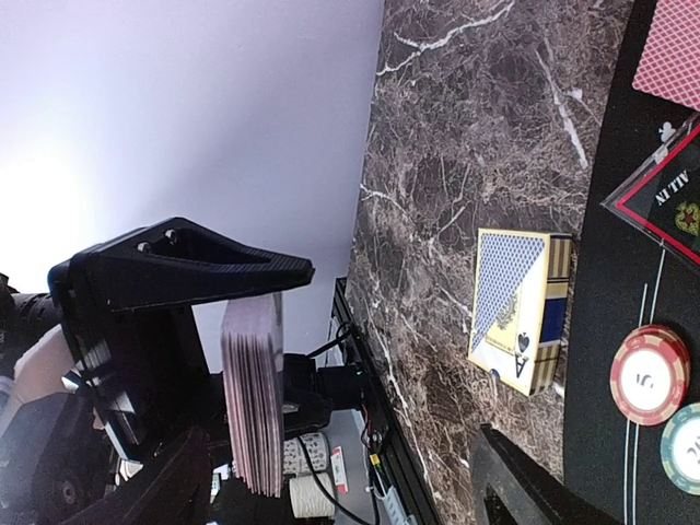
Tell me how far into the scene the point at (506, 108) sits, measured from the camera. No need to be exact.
about 22cm
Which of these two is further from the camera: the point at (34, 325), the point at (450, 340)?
the point at (450, 340)
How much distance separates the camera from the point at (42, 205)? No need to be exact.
about 46cm
